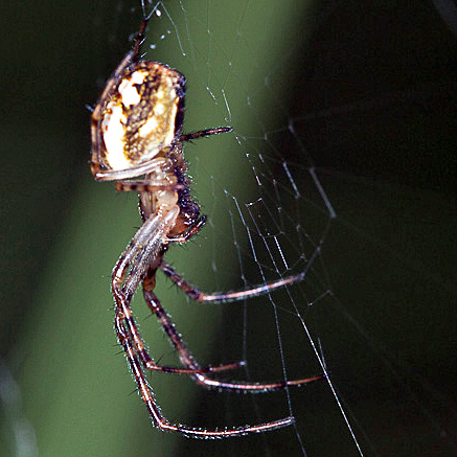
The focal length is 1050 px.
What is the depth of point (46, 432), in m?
0.061
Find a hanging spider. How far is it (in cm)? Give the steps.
Position in the image: (165, 220)
Edge pixels: (142, 22), (207, 437)
Apparent size = √((207 - 142)² + (437 - 22)²) = 420 px
Actual size ≈ 1.8 cm
Distance from the camera = focal length · actual size / apparent size = 1050 · 1.8 / 420 = 4.5 cm
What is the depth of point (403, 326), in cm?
6.4
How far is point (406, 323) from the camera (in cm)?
6.4
